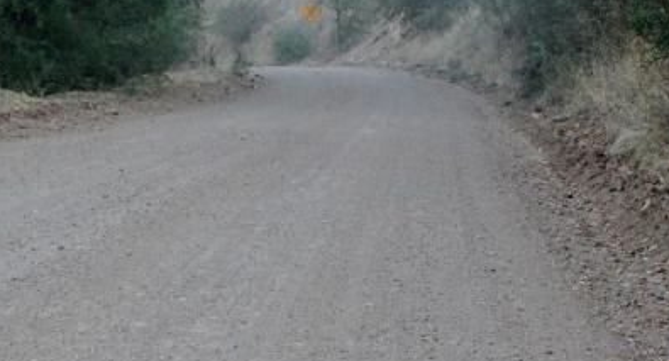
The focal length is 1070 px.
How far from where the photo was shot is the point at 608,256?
799 centimetres

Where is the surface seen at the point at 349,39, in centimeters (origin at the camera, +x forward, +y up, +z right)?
(6062, 784, 80)

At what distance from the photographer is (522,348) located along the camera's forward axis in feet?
18.1

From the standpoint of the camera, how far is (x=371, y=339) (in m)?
5.44

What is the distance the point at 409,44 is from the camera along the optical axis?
4701 centimetres

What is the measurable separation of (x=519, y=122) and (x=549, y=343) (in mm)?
12703

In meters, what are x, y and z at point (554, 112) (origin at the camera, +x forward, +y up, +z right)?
(18.03, 1.10, 3.57)

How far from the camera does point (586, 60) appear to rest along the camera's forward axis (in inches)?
688

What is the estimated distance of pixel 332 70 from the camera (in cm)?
3982

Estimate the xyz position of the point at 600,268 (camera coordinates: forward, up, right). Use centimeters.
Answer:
(757, -61, 181)

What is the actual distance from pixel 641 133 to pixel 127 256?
653 centimetres

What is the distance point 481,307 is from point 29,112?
9482 mm

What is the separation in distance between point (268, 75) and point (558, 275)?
27290 millimetres

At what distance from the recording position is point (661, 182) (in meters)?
9.67

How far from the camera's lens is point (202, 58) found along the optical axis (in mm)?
32874

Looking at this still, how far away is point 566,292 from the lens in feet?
22.1

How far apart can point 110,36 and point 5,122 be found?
289 inches
